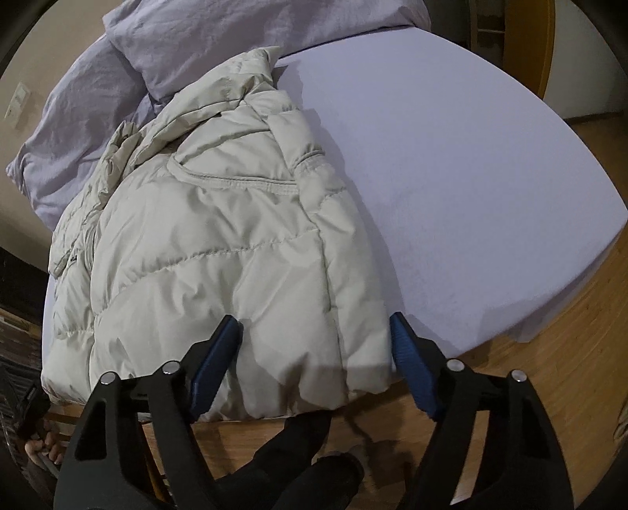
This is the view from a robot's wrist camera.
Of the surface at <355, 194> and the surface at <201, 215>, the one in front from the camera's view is the surface at <201, 215>.
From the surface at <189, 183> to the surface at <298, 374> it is 157mm.
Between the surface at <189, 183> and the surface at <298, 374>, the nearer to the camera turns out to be the surface at <298, 374>.
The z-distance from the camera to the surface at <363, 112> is 191mm.
